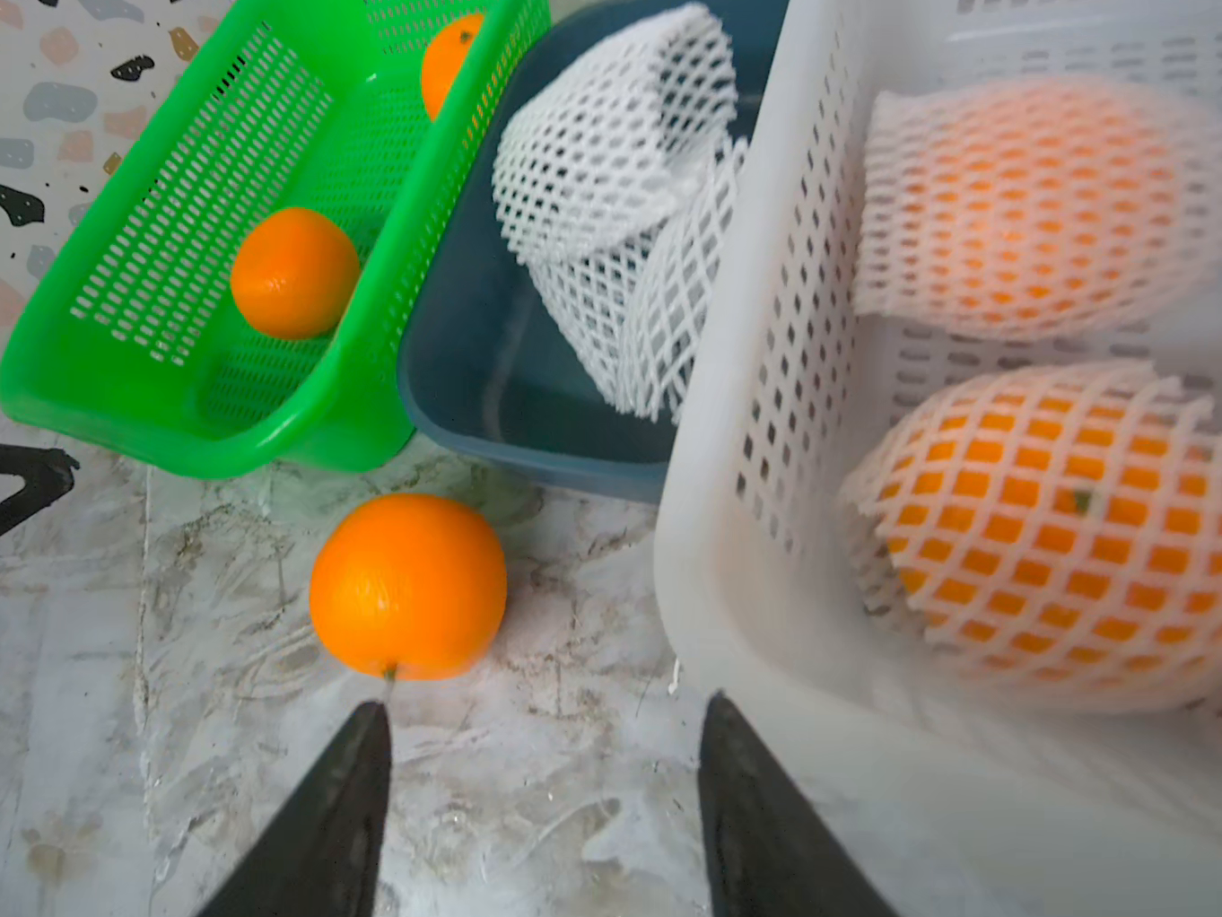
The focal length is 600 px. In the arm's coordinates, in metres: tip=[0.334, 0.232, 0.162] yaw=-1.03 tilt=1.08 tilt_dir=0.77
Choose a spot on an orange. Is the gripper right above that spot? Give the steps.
Orange: pixel (409, 577)
Going straight down, the gripper lands at: (708, 773)
Error right in the picture ≈ -0.086 m
Error up in the picture ≈ 0.054 m
Picture right, in the arm's axes = (cos(yaw), sin(yaw)) = (cos(-1.03), sin(-1.03)) = (0.515, -0.857)
Picture up, in the arm's axes = (-sin(yaw), cos(yaw)) = (0.857, 0.515)
Move = error right * picture right + error up * picture up = -0.086 * (0.515, -0.857) + 0.054 * (0.857, 0.515) = (0.002, 0.102) m
New position = tip + move = (0.334, 0.232) + (0.002, 0.102) = (0.336, 0.334) m
Length of the move = sqrt(0.002^2 + 0.102^2) = 0.102 m
Lined up (within 0.02 m)? 0.102 >= 0.02, so no
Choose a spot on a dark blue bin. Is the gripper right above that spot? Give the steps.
Dark blue bin: pixel (499, 394)
Going straight down, the gripper lands at: (708, 773)
Error right in the picture ≈ -0.081 m
Error up in the picture ≈ 0.153 m
Picture right, in the arm's axes = (cos(yaw), sin(yaw)) = (cos(-1.03), sin(-1.03)) = (0.515, -0.857)
Picture up, in the arm's axes = (-sin(yaw), cos(yaw)) = (0.857, 0.515)
Move = error right * picture right + error up * picture up = -0.081 * (0.515, -0.857) + 0.153 * (0.857, 0.515) = (0.089, 0.148) m
New position = tip + move = (0.334, 0.232) + (0.089, 0.148) = (0.423, 0.380) m
Length of the move = sqrt(0.089^2 + 0.148^2) = 0.173 m
Lined up (within 0.02 m)? 0.173 >= 0.02, so no
